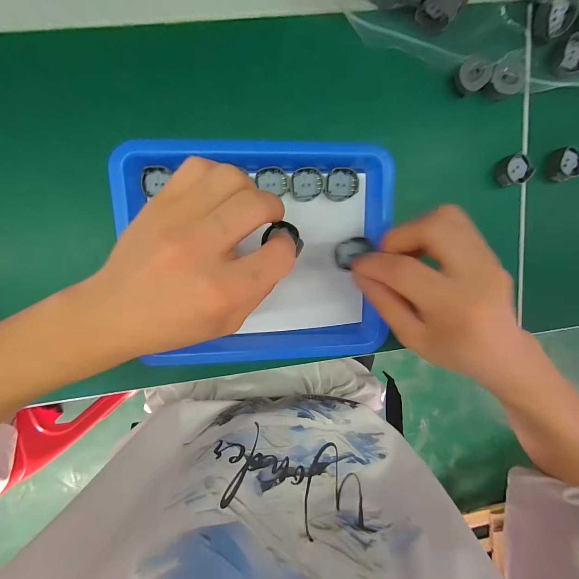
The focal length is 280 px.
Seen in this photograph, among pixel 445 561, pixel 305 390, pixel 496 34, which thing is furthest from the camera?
pixel 305 390

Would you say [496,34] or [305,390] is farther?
[305,390]

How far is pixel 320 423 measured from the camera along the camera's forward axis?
26.7 cm

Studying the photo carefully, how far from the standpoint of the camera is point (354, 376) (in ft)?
1.184

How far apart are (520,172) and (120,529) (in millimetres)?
418

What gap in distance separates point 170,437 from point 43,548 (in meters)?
0.098

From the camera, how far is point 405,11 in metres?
0.223

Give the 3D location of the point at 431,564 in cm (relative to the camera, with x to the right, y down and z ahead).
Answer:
(9.2, 17.8, 18.0)

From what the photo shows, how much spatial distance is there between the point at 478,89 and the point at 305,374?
0.332 m

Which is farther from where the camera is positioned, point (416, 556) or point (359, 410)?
point (359, 410)

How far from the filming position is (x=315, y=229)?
0.834 feet

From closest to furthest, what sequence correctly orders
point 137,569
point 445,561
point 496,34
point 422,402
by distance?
point 137,569 → point 445,561 → point 496,34 → point 422,402

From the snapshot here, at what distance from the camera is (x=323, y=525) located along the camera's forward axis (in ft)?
0.643

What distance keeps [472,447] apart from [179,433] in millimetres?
1300

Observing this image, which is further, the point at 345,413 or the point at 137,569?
the point at 345,413

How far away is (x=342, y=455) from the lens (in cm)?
25.6

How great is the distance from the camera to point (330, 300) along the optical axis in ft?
0.874

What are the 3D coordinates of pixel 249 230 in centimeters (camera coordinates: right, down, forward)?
(-2.1, -3.1, 14.6)

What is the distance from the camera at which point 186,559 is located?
0.155 meters

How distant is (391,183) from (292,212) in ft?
0.276

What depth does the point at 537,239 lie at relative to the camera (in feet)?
1.482

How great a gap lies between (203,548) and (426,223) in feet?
0.756

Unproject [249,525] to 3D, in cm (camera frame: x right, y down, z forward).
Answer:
(-2.6, 15.6, 18.4)
